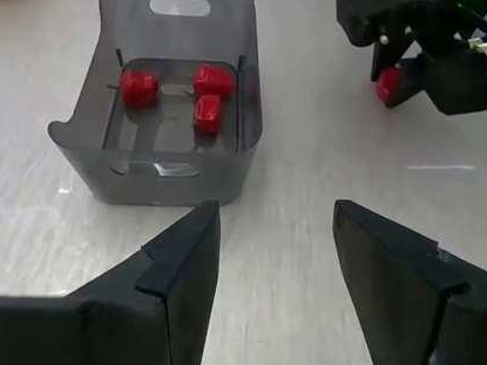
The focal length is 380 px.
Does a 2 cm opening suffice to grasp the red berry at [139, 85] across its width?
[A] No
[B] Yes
A

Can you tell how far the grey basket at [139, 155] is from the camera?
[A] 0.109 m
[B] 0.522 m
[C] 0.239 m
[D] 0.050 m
C

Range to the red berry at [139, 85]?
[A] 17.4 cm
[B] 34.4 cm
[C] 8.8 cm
B

